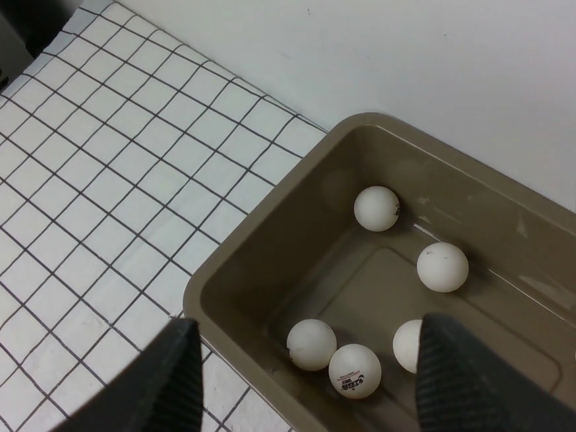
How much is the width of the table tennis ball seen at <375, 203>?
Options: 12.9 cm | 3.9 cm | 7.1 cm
3.9 cm
